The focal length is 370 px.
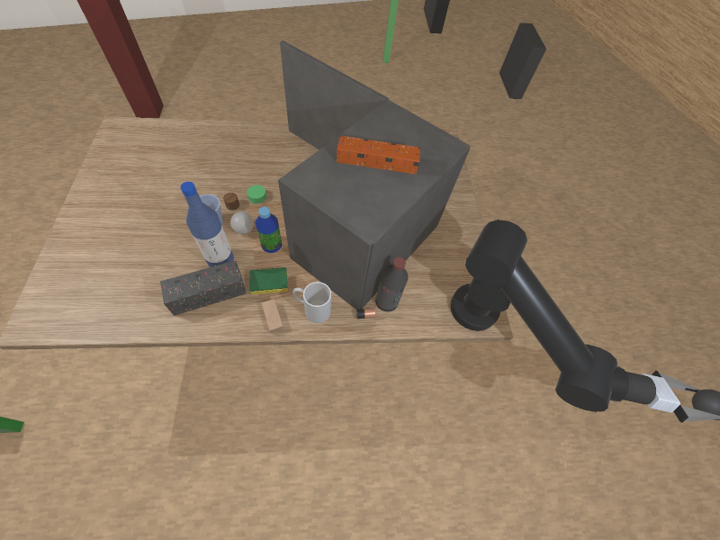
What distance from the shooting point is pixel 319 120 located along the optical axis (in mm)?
1228

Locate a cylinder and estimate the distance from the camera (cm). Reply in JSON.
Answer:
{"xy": [231, 201], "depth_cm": 114.3}

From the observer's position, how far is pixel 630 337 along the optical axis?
176.9 cm

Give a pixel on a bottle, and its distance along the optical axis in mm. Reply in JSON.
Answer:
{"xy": [268, 230], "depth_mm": 1011}

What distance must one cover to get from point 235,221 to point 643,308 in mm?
1987

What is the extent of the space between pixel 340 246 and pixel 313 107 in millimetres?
613

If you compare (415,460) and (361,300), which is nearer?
(361,300)

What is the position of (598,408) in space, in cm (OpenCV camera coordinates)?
(52.7, 30.6, 81.6)

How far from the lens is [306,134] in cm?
132.7

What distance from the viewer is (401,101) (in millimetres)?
2570

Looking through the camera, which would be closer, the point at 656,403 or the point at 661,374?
the point at 656,403

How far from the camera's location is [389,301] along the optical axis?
0.976m

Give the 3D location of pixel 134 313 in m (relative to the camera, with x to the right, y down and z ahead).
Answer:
(-0.595, 0.115, 0.973)

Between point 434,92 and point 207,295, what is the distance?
235.7 centimetres

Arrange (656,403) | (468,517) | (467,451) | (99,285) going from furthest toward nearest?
(467,451) > (468,517) > (99,285) > (656,403)

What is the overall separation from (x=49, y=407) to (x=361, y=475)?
1220 millimetres

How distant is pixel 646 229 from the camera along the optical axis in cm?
213.4

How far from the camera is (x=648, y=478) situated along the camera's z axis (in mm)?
1456

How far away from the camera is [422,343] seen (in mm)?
1669
